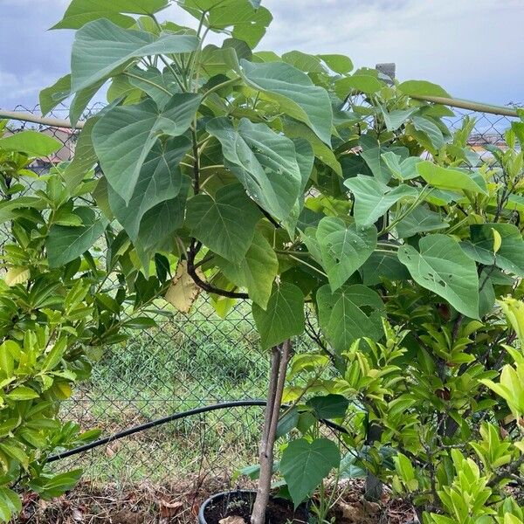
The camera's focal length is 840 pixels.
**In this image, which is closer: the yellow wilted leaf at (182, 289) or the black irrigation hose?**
the yellow wilted leaf

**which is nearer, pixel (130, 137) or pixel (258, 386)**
pixel (130, 137)

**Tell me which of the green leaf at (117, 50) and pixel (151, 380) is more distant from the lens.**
pixel (151, 380)

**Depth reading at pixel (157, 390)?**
4.50 meters

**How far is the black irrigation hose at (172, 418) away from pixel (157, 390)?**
1.02 meters

